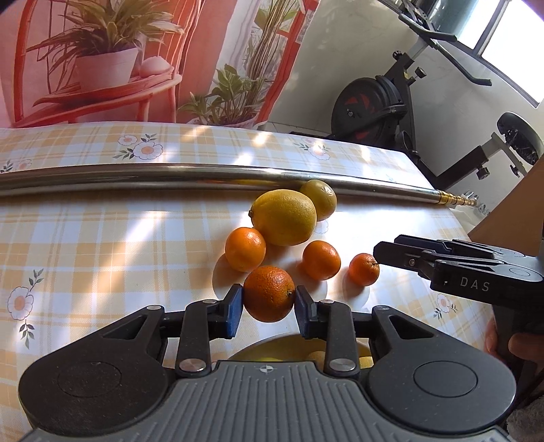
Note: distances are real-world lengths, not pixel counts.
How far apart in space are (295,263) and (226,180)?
0.373 feet

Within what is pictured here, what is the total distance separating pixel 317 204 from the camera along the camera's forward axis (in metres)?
0.271

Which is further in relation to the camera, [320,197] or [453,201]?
[453,201]

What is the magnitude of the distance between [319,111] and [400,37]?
75.0 centimetres

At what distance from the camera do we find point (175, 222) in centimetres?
23.7

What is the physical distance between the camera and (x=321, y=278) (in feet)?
0.784

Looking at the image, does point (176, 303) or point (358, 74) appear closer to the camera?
point (176, 303)

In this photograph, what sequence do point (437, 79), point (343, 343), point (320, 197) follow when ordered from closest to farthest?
point (343, 343) < point (320, 197) < point (437, 79)

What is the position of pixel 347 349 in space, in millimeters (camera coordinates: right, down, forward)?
(24, 35, 67)

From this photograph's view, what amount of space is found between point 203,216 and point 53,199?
173mm

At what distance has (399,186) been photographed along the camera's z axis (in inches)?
14.98

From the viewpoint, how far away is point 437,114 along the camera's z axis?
1.016m

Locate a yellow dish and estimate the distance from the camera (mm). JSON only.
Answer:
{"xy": [272, 348], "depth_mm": 167}

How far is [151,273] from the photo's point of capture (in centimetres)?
19.8

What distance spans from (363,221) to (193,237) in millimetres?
226

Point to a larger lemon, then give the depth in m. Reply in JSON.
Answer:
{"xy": [284, 217], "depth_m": 0.229}

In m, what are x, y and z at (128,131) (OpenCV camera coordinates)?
(-0.198, -0.141, 0.304)

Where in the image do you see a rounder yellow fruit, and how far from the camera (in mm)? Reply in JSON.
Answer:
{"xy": [321, 199], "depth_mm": 271}

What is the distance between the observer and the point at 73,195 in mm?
211

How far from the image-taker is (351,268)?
256 mm
